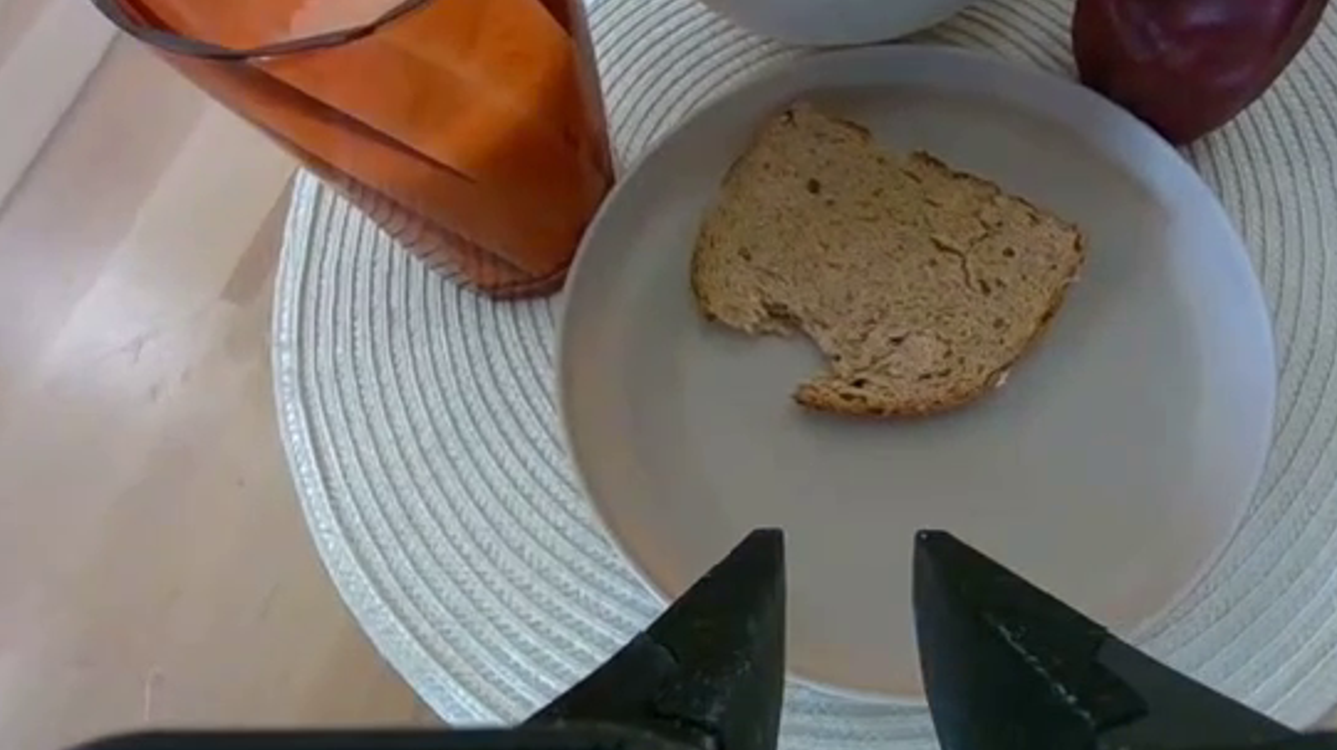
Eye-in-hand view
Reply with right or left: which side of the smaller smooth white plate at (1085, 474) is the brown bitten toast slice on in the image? left
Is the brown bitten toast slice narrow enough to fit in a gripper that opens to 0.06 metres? nope
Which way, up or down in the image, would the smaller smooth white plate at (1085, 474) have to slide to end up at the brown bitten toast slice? up
